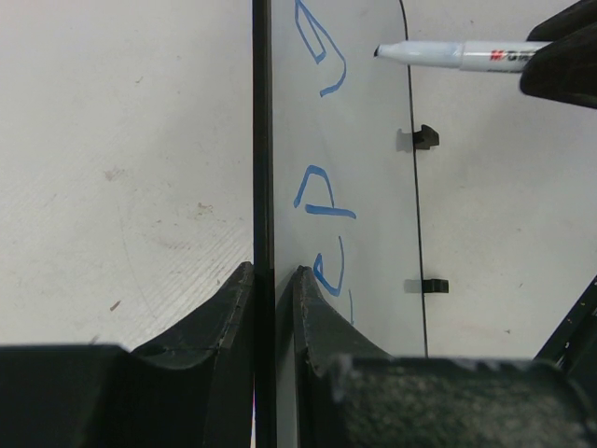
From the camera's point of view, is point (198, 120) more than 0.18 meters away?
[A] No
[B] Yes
B
